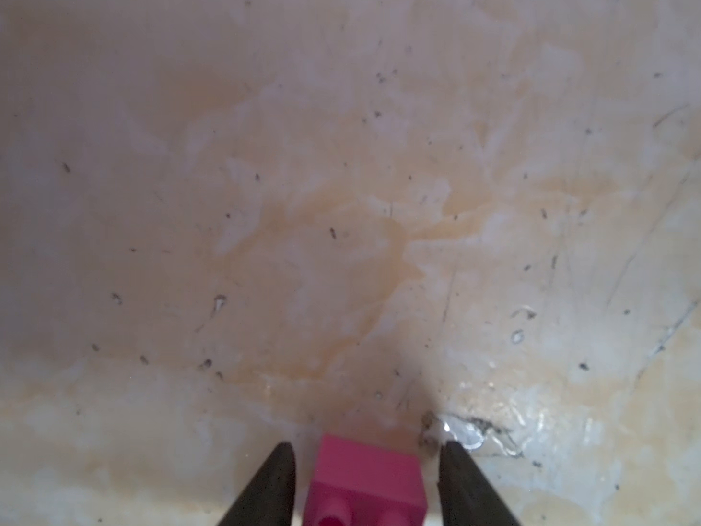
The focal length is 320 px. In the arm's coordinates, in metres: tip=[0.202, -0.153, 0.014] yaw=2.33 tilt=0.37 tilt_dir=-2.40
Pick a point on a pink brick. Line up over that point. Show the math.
Pink brick: pixel (364, 492)
Spot straight below the gripper: (364, 461)
Error right in the image ≈ 0.000 m
Error up in the image ≈ 0.000 m
Image right, in the arm's axes = (cos(yaw), sin(yaw)) = (cos(2.33), sin(2.33)) = (-0.688, 0.725)
Image up, in the arm's axes = (-sin(yaw), cos(yaw)) = (-0.725, -0.688)
Move = error right × image right + error up × image up = 0.000 × (-0.688, 0.725) + 0.000 × (-0.725, -0.688) = (0.000, 0.000) m
Goal = tip + move = (0.202, -0.153) + (0.000, 0.000) = (0.202, -0.153) m
Distance to move = √(0.000² + 0.000²) = 0.000 m
Lined up before moving (within 0.02 m)? 0.000 < 0.02, so yes
